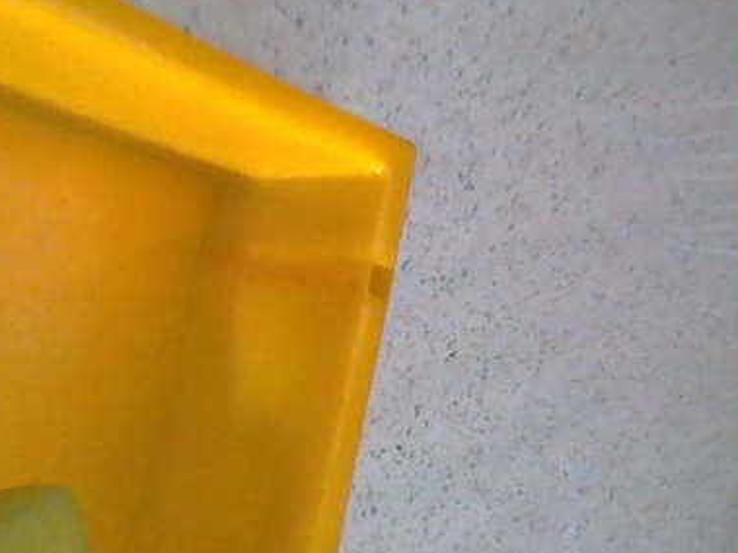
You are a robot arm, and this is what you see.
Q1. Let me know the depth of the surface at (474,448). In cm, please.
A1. 32

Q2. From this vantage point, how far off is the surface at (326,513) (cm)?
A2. 17

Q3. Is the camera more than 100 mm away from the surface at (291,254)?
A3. yes

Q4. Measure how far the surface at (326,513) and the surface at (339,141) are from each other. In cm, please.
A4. 8

